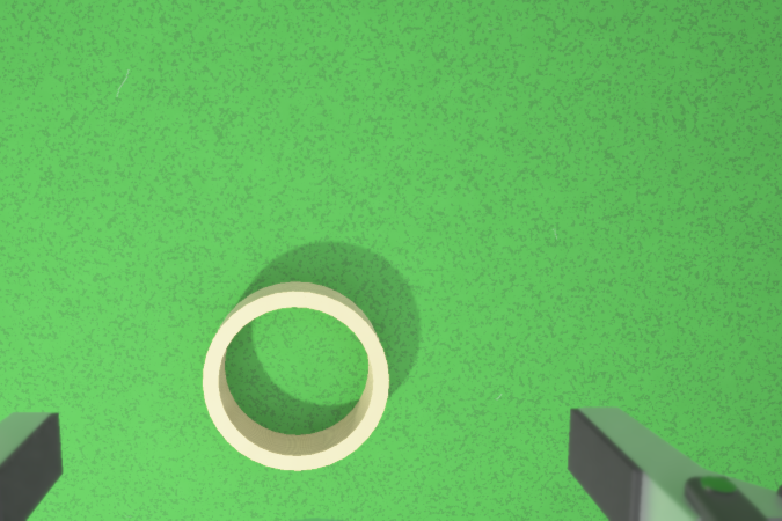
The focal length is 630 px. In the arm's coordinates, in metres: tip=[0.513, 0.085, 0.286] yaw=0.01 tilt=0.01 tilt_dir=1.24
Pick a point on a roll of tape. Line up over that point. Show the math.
Roll of tape: pixel (290, 445)
Where the gripper would land: (310, 272)
Offset right in the picture: about -0.012 m
Offset up in the picture: about -0.088 m
Picture right, in the arm's axes = (cos(yaw), sin(yaw)) = (cos(0.01), sin(0.01)) = (1.000, 0.010)
Picture up, in the arm's axes = (-sin(yaw), cos(yaw)) = (-0.010, 1.000)
Move = offset right * picture right + offset up * picture up = -0.012 * (1.000, 0.010) + (-0.088) * (-0.010, 1.000) = (-0.011, -0.088) m
Target = tip + move = (0.513, 0.085) + (-0.011, -0.088) = (0.502, -0.003) m
Length of the move = sqrt((-0.011)^2 + (-0.088)^2) = 0.089 m
Lined up before moving (within 0.02 m)? 0.089 >= 0.02, so no
